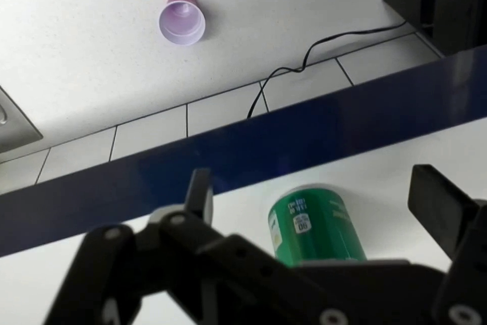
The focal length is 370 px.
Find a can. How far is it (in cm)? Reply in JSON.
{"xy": [316, 223], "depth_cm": 23.2}
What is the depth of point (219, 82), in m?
0.961
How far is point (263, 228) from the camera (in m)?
0.285
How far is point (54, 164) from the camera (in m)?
0.970
